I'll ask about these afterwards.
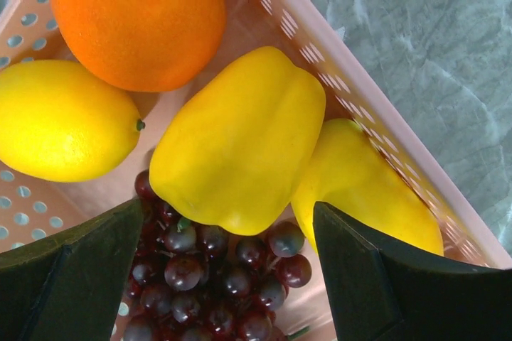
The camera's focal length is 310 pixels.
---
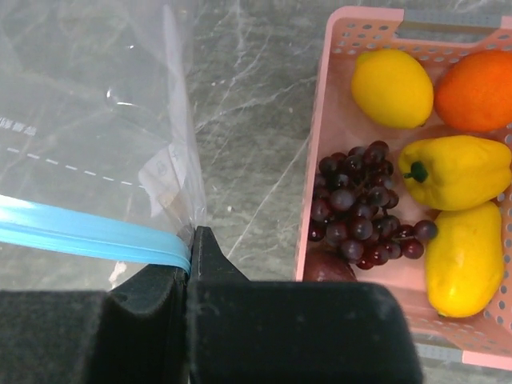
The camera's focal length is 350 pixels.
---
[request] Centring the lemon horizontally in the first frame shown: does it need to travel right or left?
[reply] Right.
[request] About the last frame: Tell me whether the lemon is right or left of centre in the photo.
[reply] Right.
